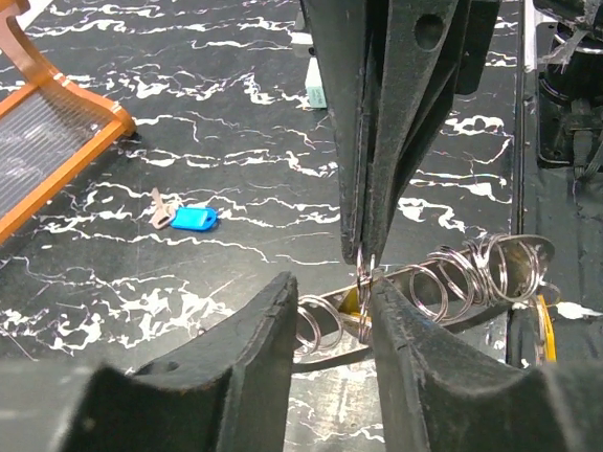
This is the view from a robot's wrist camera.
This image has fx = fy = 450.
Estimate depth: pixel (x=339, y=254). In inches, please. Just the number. 14.4
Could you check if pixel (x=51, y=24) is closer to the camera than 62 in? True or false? true
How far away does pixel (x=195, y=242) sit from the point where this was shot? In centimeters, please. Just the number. 40.8
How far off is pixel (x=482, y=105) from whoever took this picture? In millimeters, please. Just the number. 426
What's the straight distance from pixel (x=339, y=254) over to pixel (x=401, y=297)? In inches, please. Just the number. 9.9
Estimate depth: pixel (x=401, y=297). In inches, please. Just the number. 4.5
